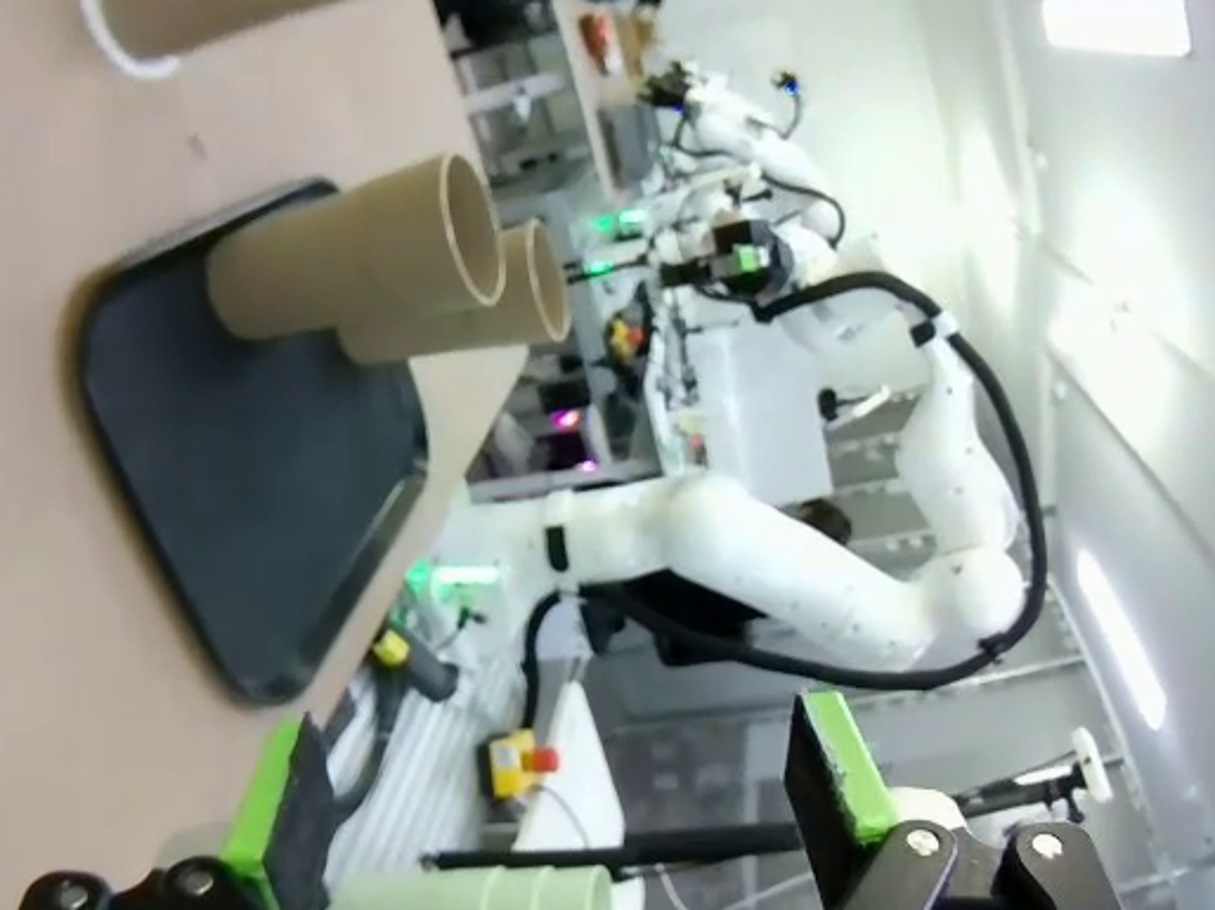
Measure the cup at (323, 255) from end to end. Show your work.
Actual size ≈ 17.2 cm
Endpoints: (207, 276), (496, 225)
Apparent size = sqrt((496 - 207)^2 + (276 - 225)^2) = 293 px
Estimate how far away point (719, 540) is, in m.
0.899
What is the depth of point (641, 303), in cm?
257.3
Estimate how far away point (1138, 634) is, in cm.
272.0
